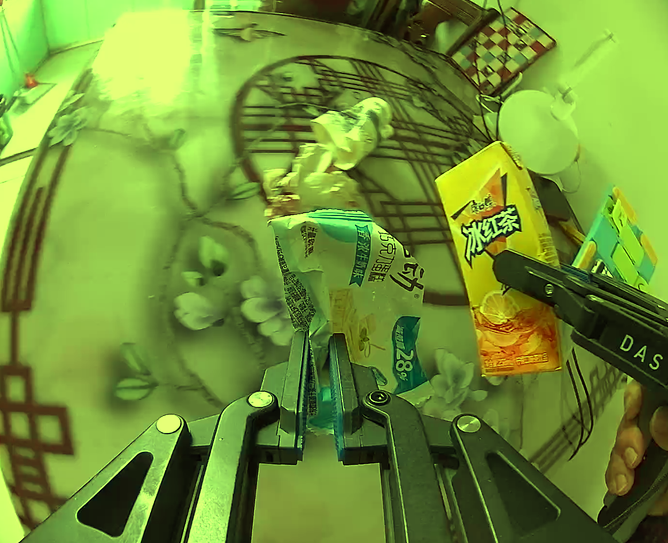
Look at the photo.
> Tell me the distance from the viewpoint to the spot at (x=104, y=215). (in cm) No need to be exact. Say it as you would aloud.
nineteen centimetres
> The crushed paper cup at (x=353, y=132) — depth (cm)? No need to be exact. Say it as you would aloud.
twenty-four centimetres
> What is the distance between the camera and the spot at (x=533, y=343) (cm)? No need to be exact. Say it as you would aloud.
thirteen centimetres
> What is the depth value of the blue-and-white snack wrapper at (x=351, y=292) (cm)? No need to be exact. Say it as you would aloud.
thirteen centimetres
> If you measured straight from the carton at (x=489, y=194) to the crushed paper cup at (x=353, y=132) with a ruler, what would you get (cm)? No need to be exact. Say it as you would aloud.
fourteen centimetres
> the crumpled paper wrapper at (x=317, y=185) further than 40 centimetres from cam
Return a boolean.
false
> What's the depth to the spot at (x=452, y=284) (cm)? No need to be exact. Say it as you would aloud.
twenty-seven centimetres
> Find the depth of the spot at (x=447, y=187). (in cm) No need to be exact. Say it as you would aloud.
seventeen centimetres
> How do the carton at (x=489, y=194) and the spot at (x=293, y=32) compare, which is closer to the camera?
the carton at (x=489, y=194)
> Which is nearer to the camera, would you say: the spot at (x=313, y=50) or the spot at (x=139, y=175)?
the spot at (x=139, y=175)
